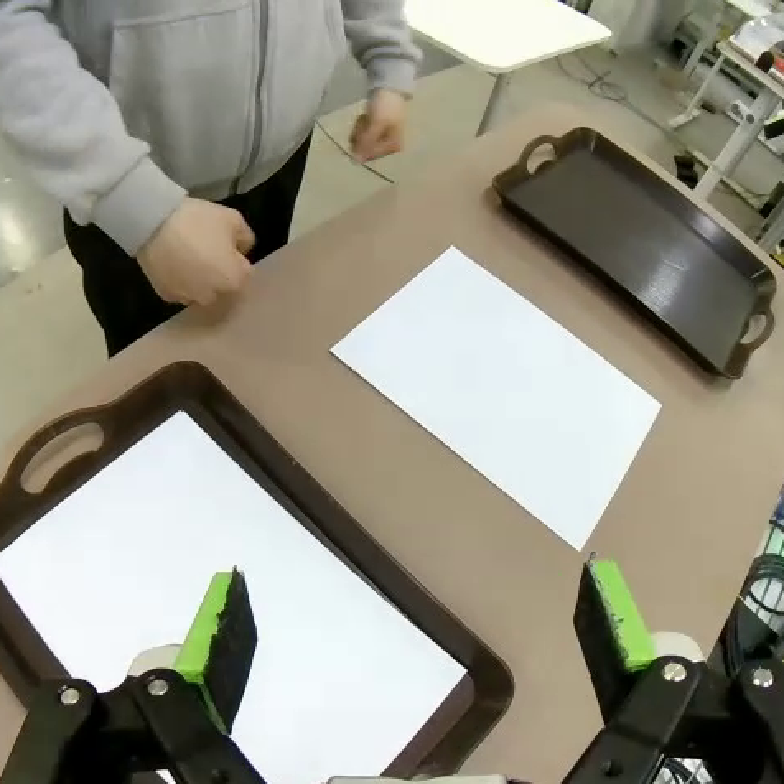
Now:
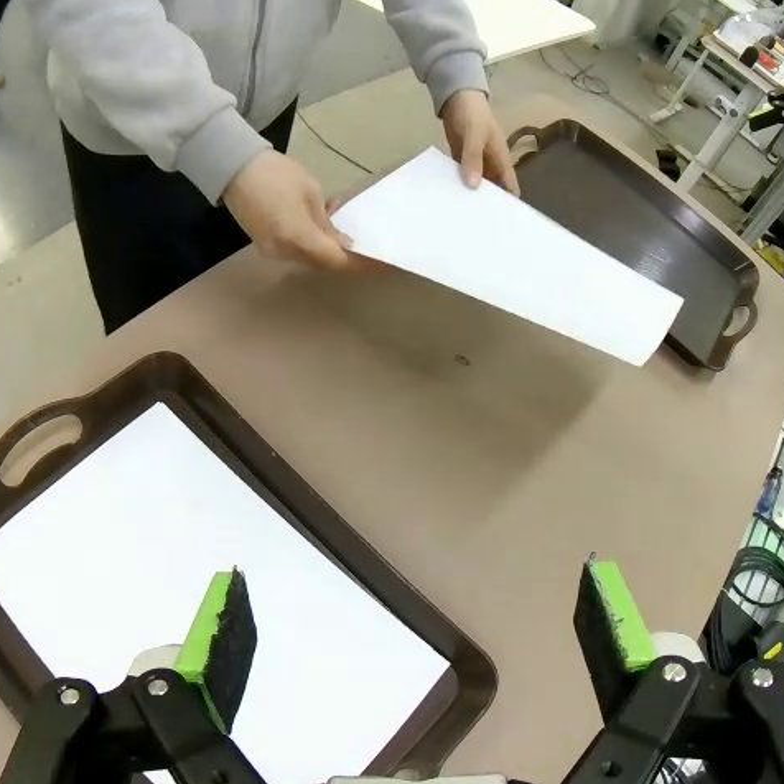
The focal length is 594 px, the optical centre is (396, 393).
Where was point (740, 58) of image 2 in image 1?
[756, 63]
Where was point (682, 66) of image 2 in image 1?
[699, 71]
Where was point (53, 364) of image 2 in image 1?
[73, 371]
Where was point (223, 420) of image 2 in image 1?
[243, 429]
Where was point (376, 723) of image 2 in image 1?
[393, 729]
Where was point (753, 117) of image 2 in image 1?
[769, 124]
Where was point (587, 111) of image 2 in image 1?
[604, 118]
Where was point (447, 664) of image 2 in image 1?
[464, 671]
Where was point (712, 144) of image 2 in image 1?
[729, 150]
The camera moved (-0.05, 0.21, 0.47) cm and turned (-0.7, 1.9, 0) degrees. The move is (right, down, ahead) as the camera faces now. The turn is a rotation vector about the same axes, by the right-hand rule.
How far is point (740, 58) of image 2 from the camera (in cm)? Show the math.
Same point in image 1: (756, 63)
Lens distortion: too large to triangulate
Depth ~ 154.8 cm
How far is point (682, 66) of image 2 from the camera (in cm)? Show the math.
Same point in image 1: (699, 71)
Lens distortion: too large to triangulate
Depth ~ 357.5 cm
